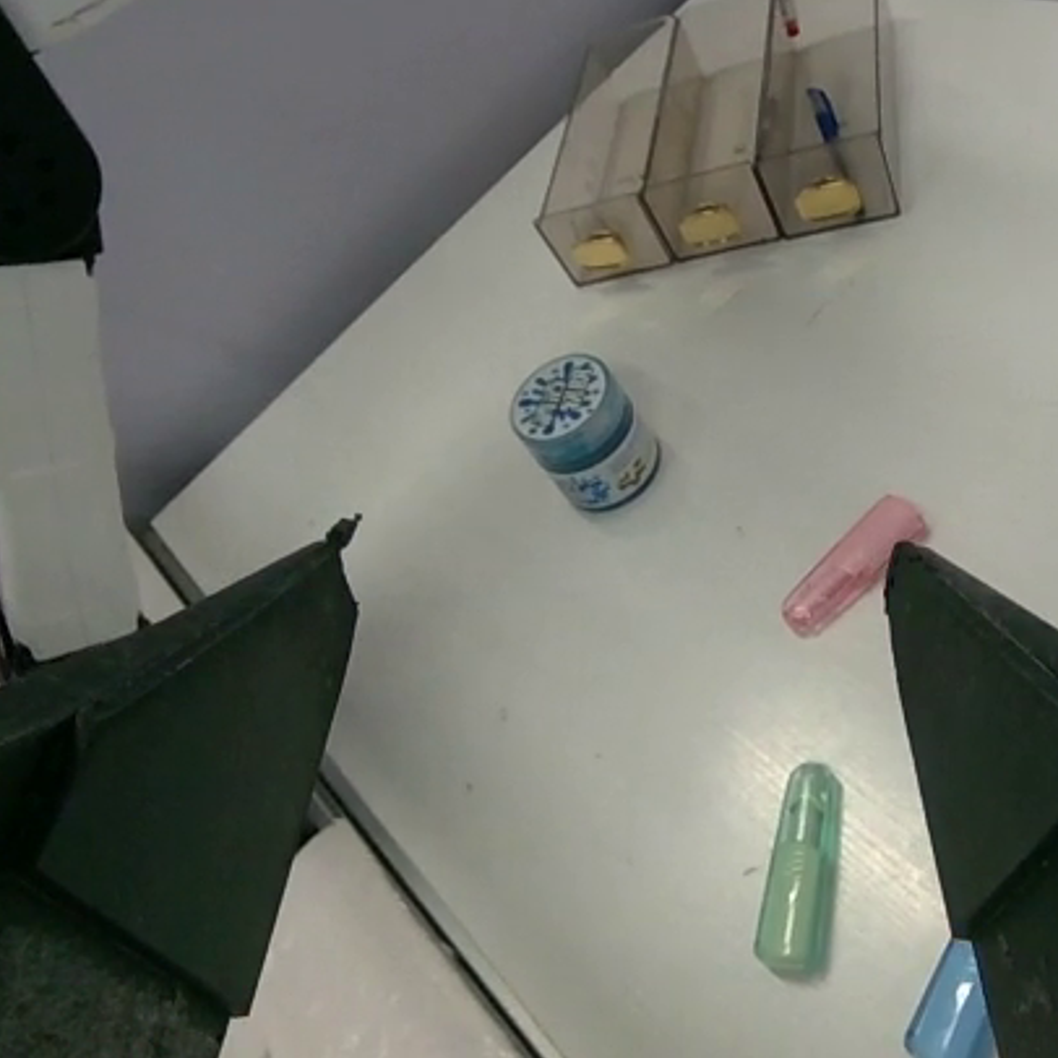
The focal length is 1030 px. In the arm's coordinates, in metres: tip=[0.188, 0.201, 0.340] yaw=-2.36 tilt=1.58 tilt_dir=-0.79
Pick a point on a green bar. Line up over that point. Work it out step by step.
Green bar: pixel (793, 939)
Spot straight below the gripper: (1002, 1018)
Gap right in the image: about -0.074 m
Gap up in the image: about 0.032 m
Image right, in the arm's axes = (cos(yaw), sin(yaw)) = (cos(-2.36), sin(-2.36)) = (-0.710, -0.704)
Image up, in the arm's axes = (-sin(yaw), cos(yaw)) = (0.704, -0.710)
Move = gap right * image right + gap up * image up = -0.074 * (-0.710, -0.704) + 0.032 * (0.704, -0.710) = (0.075, 0.029) m
Goal = tip + move = (0.188, 0.201) + (0.075, 0.029) = (0.263, 0.230) m
Distance to move = sqrt(0.075^2 + 0.029^2) = 0.080 m
Already lined up (within 0.02 m)? 0.080 >= 0.02, so no
